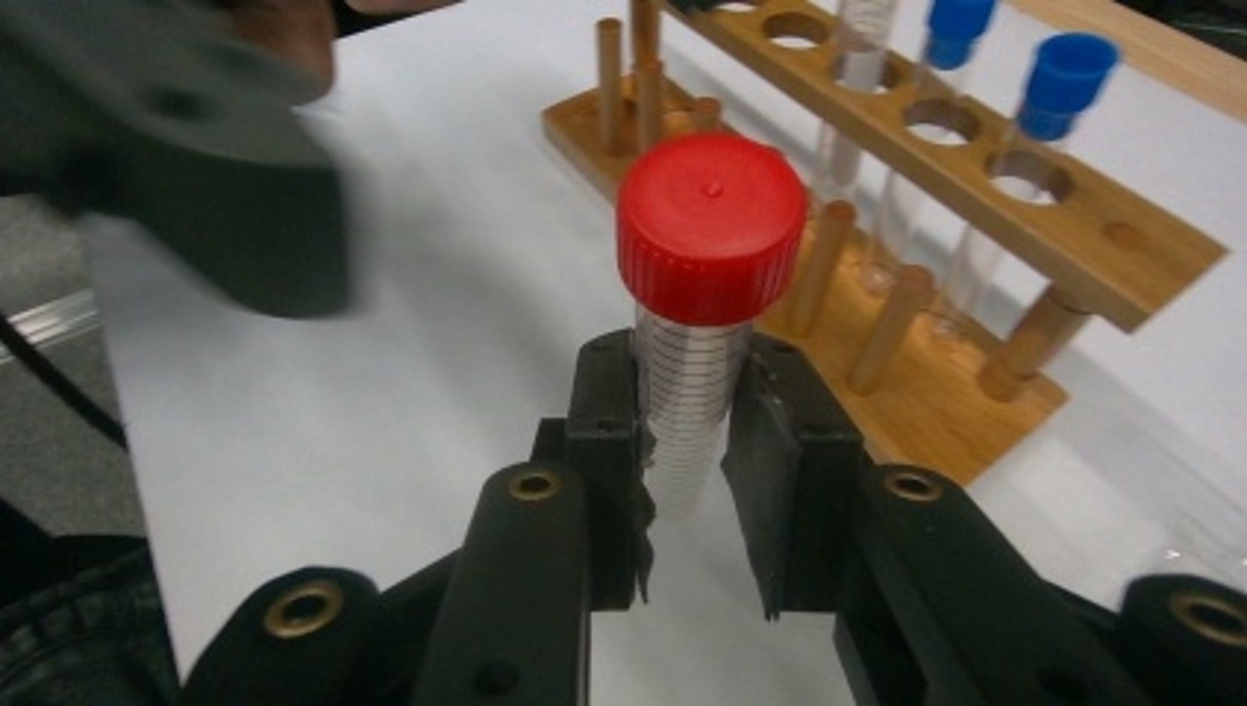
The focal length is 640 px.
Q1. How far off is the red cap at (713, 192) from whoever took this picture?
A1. 5.6 centimeters.

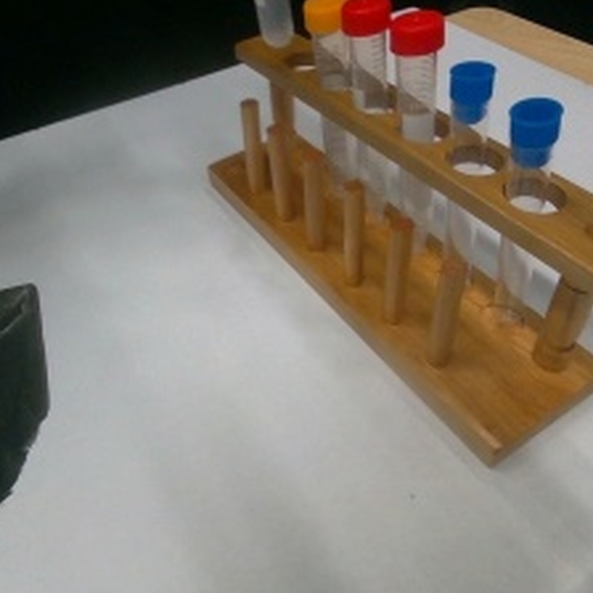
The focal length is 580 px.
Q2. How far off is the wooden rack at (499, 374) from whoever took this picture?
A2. 24.3 centimeters.

